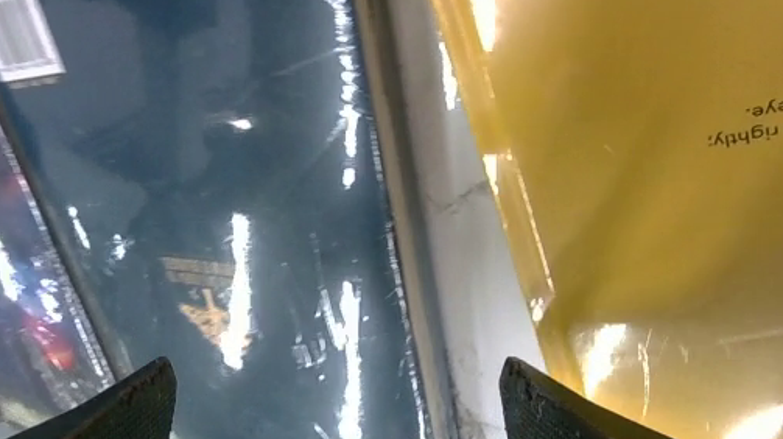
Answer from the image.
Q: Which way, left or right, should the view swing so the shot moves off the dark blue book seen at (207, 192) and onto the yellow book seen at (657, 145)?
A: Right.
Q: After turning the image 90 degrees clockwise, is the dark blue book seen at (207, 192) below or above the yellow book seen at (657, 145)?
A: Above.
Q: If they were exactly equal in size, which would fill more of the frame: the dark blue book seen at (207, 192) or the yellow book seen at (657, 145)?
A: The yellow book.
